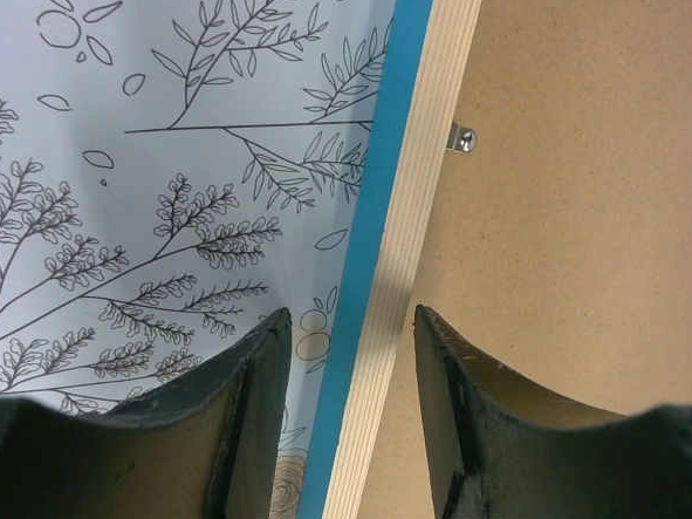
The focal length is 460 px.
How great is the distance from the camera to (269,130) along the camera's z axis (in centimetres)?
13.0

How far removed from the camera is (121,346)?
0.441ft

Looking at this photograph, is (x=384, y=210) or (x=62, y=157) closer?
(x=62, y=157)

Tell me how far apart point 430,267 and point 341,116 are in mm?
58

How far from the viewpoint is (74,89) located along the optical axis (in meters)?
0.109

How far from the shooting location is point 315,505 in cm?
17.1

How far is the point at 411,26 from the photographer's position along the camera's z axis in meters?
0.124

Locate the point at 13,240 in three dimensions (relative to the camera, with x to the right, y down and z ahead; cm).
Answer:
(-8.3, -0.5, 11.5)

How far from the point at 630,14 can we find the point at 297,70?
11.6cm

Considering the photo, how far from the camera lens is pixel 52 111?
0.109 m

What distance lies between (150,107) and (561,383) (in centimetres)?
20.2

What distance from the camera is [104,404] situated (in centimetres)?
13.8

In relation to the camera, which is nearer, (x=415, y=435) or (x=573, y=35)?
(x=573, y=35)

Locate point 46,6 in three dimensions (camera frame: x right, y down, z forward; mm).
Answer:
(-66, -56, 102)

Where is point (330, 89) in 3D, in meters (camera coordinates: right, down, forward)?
(-0.004, -0.049, 0.132)

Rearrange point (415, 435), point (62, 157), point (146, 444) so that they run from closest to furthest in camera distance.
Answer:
point (146, 444), point (62, 157), point (415, 435)

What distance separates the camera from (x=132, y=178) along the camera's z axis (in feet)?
0.396

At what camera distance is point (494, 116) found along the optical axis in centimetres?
14.5

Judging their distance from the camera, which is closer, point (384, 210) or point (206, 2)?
point (206, 2)

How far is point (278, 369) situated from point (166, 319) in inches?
1.58

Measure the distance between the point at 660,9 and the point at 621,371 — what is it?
163mm

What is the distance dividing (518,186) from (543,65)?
0.040 meters

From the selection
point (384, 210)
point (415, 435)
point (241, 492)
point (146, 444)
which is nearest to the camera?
point (146, 444)
